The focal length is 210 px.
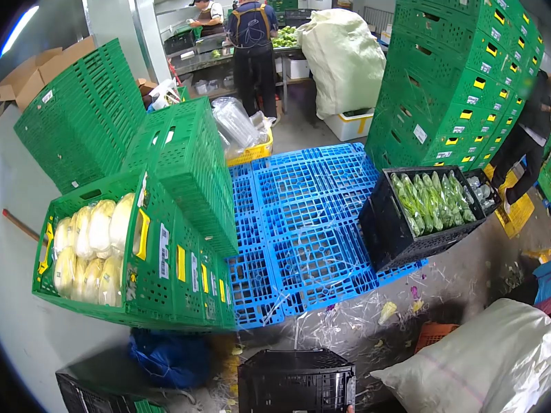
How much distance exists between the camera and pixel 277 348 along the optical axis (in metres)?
1.05

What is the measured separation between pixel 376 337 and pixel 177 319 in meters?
1.17

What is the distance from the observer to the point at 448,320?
1.00 m

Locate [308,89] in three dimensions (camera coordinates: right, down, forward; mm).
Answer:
(335, -1246, 1990)

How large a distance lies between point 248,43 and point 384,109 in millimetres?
1105

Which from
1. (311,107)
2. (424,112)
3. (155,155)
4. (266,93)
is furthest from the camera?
(311,107)

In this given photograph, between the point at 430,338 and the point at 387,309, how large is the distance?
0.39m

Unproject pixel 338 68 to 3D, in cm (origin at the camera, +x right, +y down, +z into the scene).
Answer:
(49.2, -112.3, 139.4)

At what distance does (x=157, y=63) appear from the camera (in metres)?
1.23

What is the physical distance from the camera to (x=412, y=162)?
42.23 inches

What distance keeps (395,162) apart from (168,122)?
1415 mm

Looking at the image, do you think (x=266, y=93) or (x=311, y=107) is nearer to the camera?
(x=266, y=93)

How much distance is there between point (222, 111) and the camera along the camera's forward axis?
1336 mm

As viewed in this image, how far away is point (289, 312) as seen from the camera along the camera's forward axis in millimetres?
1046

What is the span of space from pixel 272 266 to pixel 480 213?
1.28 meters

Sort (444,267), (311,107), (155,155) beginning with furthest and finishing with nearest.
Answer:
(311,107)
(444,267)
(155,155)

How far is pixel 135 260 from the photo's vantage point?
0.39 metres

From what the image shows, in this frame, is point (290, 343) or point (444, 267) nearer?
point (290, 343)

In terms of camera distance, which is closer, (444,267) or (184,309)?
(184,309)

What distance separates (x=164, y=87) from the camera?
1.10m

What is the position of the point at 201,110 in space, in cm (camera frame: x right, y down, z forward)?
(-36.2, -45.8, 89.6)

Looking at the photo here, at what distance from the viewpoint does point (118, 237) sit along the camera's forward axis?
45.6 centimetres

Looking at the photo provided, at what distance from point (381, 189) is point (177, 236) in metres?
0.93
